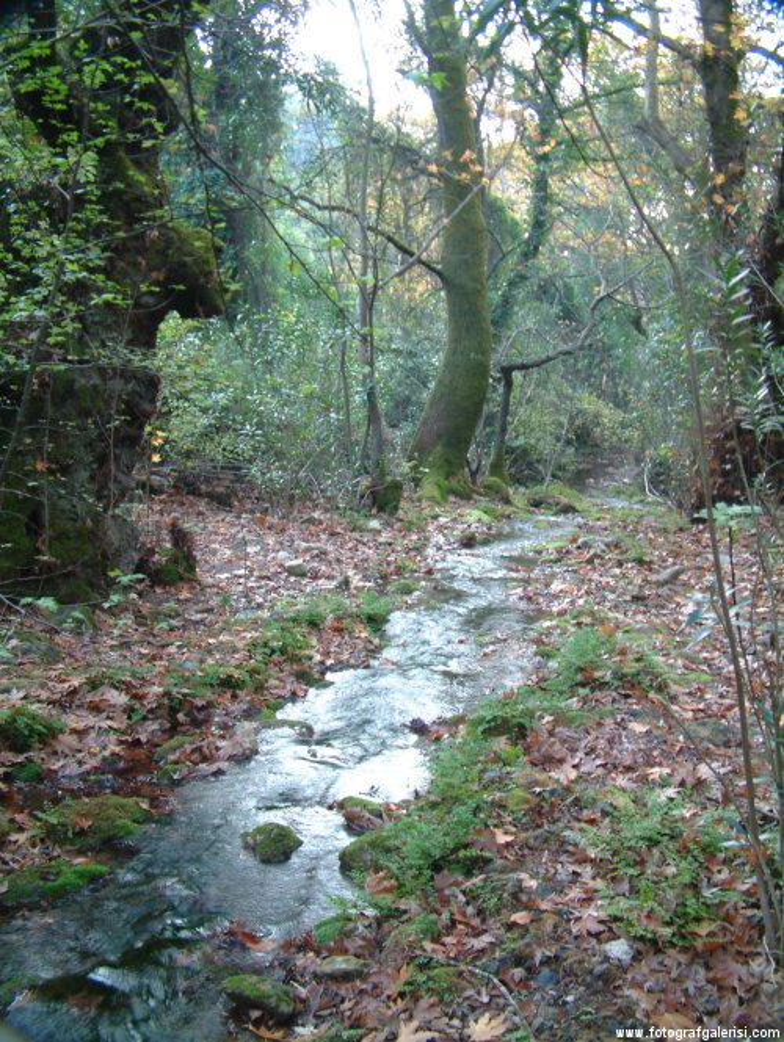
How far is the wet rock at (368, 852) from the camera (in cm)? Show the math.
Edge pixels: (340, 852), (391, 852)
Actual span ~ 24.9 cm
Span in the image = 391 - 340 = 51 px
Focal length ~ 860 px
Distance = focal length * actual span / span in the image = 860 * 24.9 / 51 = 419.9 cm
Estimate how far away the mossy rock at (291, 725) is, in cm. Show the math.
Edge pixels: (259, 722), (314, 737)
Actual span ~ 40.1 cm
Span in the image = sqrt((314 - 259)**2 + (737 - 722)**2) = 57 px
Distance = focal length * actual span / span in the image = 860 * 40.1 / 57 = 605.0 cm
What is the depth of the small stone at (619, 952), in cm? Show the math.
Edge pixels: (603, 950), (635, 950)
Actual span ~ 11.4 cm
Span in the image = 635 - 603 = 32 px
Distance = focal length * actual span / span in the image = 860 * 11.4 / 32 = 306.4 cm
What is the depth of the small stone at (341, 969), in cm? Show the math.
Edge pixels: (316, 967), (367, 967)
Actual span ~ 20.0 cm
Span in the image = 367 - 316 = 51 px
Distance = focal length * actual span / span in the image = 860 * 20.0 / 51 = 337.3 cm
